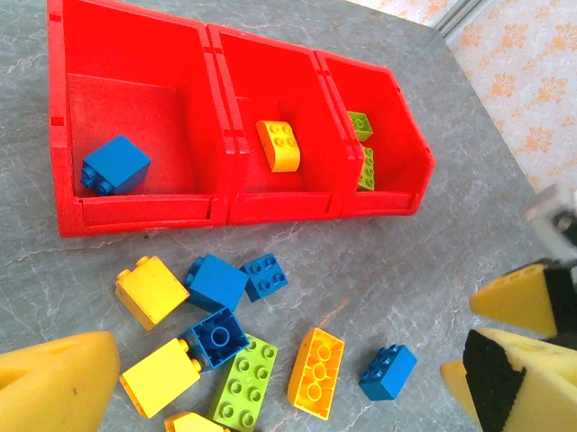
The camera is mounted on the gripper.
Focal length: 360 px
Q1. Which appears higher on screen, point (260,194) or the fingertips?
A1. Point (260,194)

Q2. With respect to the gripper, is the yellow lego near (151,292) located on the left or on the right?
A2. Left

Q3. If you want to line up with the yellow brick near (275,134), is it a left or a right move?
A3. Left

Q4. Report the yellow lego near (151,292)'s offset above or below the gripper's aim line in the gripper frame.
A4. Down by 8.2 cm

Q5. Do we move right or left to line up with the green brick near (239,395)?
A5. Left

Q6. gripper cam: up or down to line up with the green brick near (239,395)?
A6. Down

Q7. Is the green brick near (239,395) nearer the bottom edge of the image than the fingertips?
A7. Yes

